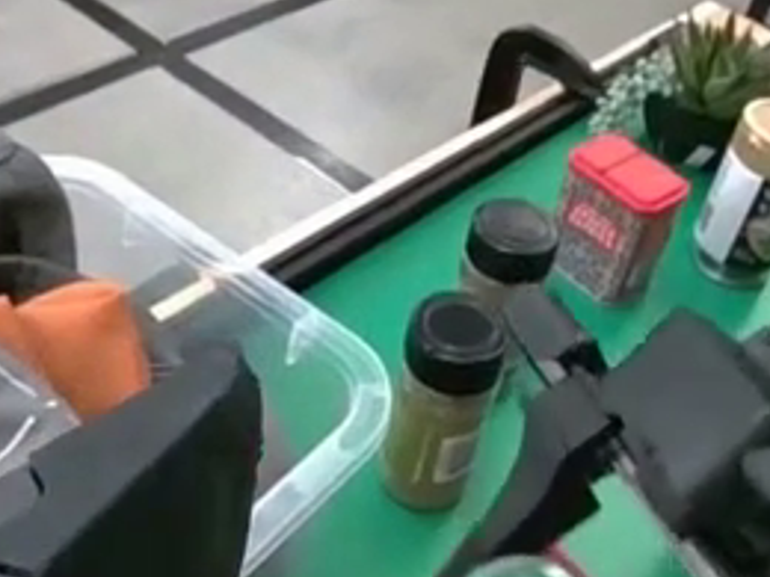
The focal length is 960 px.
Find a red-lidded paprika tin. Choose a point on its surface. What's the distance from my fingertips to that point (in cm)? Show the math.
Where the fingertips would meet: pixel (530, 389), depth ≈ 11.0 cm
Red-lidded paprika tin: pixel (626, 193), depth ≈ 55.2 cm
Forward = object depth − fingertip depth = 55.2 − 11.0 = 44.2 cm
Right of the fingertips ≈ 9.6 cm
Down from the fingertips ≈ -3.5 cm
Total distance = √(forward² + right² + down²) = √(44.2² + 9.6² + (-3.5)²) = 45.4 cm
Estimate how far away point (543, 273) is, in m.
0.469
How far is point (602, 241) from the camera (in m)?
0.575
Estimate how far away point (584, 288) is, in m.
0.599
